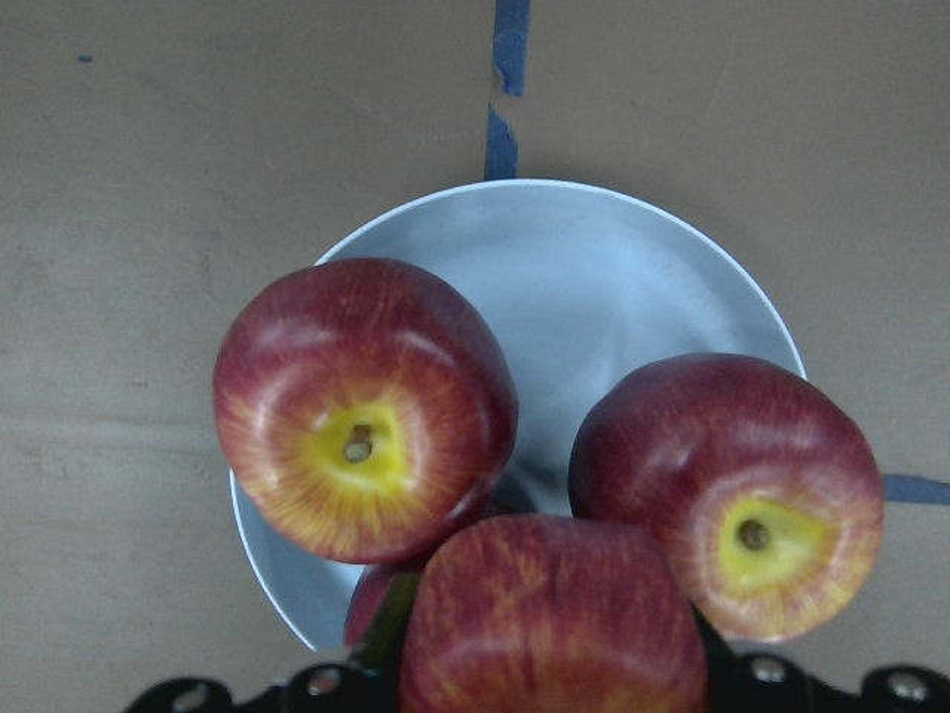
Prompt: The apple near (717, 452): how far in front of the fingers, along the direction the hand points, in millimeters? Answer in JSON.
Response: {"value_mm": 6}

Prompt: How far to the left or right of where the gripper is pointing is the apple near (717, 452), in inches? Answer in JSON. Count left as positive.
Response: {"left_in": -1.7}

